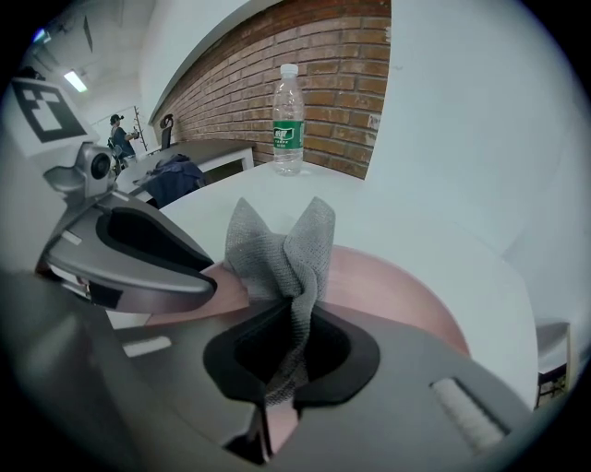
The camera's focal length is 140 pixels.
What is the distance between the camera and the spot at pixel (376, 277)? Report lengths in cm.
Looking through the camera, the spot at pixel (376, 277) is about 11.0 centimetres away.
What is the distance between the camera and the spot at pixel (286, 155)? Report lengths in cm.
Looking through the camera, the spot at pixel (286, 155) is about 27.3 centimetres away.
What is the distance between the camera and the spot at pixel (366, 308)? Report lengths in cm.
Looking through the camera, the spot at pixel (366, 308) is about 10.5 centimetres away.
